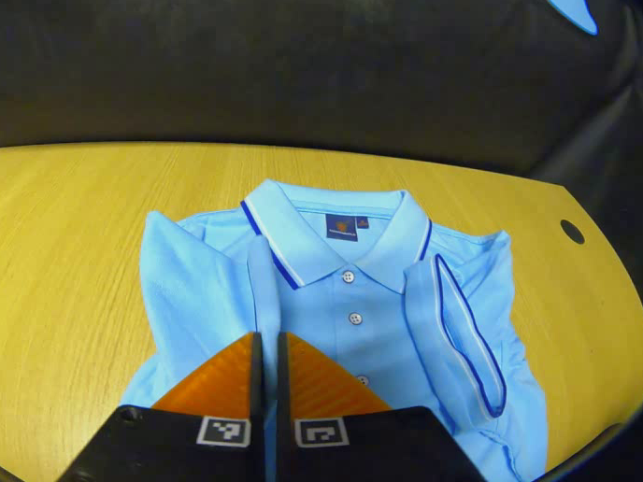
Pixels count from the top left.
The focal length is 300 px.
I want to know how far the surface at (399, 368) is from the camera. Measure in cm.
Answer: 15.9 centimeters
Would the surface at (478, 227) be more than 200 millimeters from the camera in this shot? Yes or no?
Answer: Yes
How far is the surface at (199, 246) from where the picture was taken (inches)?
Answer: 6.9 inches
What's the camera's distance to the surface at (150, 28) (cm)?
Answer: 17.0 centimeters
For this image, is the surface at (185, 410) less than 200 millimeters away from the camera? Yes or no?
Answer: Yes
